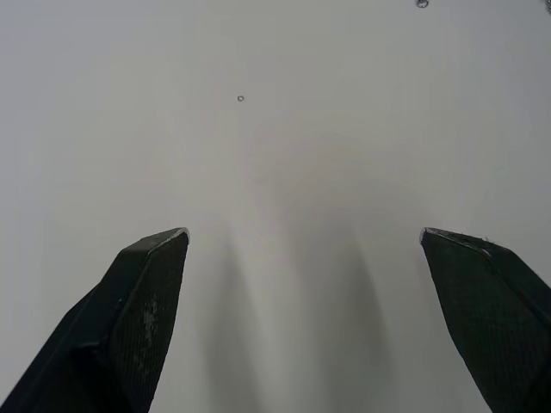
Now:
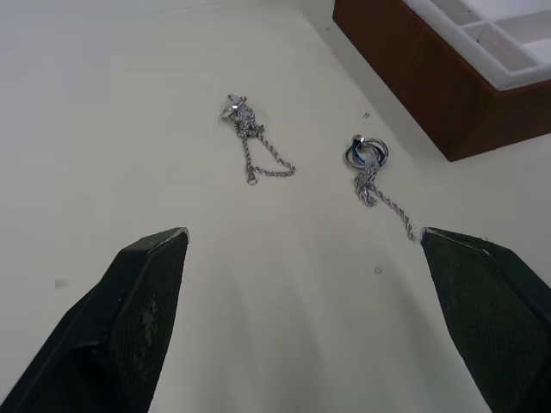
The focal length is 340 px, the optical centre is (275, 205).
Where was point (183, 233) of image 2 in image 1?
on the gripper
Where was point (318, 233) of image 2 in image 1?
[501, 55]
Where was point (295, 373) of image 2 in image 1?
[486, 183]
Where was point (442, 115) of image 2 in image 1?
out of view
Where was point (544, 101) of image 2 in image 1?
out of view
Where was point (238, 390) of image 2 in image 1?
[430, 193]
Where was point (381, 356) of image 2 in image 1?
out of view
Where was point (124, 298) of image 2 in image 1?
on the gripper
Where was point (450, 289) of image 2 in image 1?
on the gripper
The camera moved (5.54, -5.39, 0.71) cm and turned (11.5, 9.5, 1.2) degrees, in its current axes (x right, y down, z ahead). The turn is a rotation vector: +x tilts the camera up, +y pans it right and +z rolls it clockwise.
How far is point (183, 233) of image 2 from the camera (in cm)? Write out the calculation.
Same point in image 1: it moves with the camera, so can't triangulate
Depth ≈ 9.9 cm
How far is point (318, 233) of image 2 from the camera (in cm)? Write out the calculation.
Same point in image 1: (501, 55)
Lens distortion: small
With the camera's turn undone = (501, 55) rotated by (-11.5, -9.5, -1.2) degrees = (414, 136)
Disparity in y = 136 − 233 = -97 px
Pixels from centre = 136 − 205 = -69 px
Depth = (focal length × move down − pixels from centre × move ahead) ÷ disparity = (340 × (-5.39) − (-69) × 0.71) ÷ (-97) = (-1832.6 − (-48.99)) ÷ (-97) = -1783.61 ÷ (-97) = 18.4 cm
